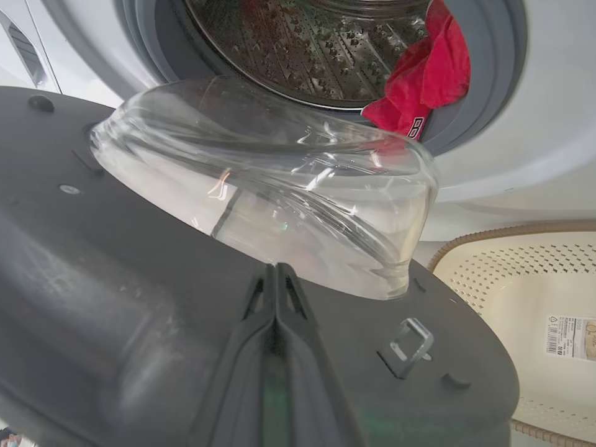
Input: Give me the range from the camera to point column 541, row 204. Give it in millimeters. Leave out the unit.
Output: 390
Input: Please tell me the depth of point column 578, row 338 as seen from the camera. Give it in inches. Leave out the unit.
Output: 16.6
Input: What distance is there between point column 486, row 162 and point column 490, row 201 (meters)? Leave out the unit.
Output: 0.080
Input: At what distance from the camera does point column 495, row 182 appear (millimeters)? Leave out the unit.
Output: 385
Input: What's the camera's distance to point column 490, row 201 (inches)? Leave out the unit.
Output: 16.4
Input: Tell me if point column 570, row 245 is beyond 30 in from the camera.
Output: No.
